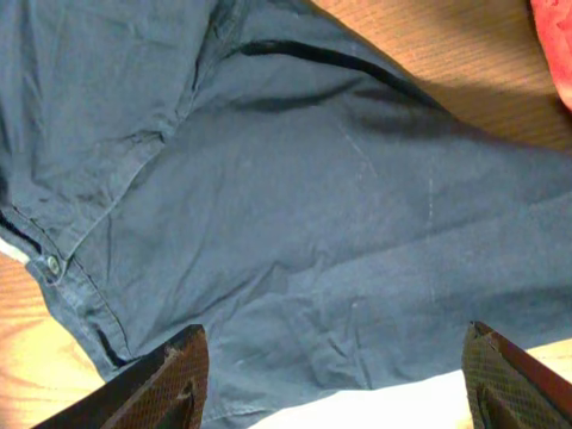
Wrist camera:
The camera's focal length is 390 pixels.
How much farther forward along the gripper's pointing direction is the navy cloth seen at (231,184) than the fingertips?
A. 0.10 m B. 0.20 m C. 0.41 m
B
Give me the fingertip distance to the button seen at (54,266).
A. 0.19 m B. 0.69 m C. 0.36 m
C
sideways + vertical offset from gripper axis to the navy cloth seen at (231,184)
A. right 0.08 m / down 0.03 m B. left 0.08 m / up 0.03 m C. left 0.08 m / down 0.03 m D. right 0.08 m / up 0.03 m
C
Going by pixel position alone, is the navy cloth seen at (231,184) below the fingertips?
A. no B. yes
A
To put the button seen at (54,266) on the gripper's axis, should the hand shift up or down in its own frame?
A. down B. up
A
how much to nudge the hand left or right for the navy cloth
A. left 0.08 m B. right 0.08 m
A
